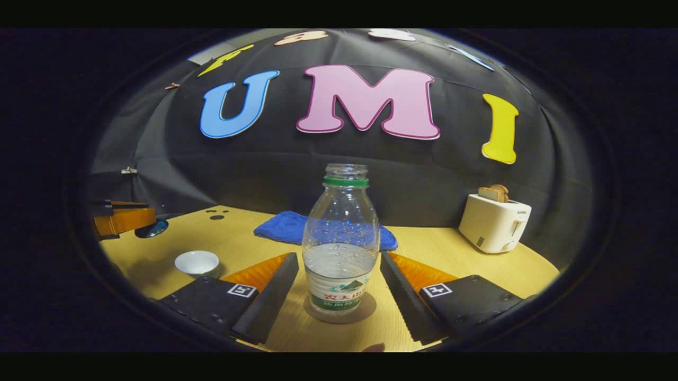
Q1. What's the 3D distance point [396, 233] to point [339, 281]?
A1. 39.2 cm

Q2. How far does point [425, 189] sit from point [220, 123]?
A2. 73.8 cm

Q3. depth check: point [395, 332] vs point [463, 130], which is farther
A3. point [463, 130]

Q4. How far is point [220, 123] from me, looking through this camera?
A4. 45.4 cm

Q5. quick q: point [230, 193] farther from cam than point [425, 189]? Reply YES or NO.
A5. YES

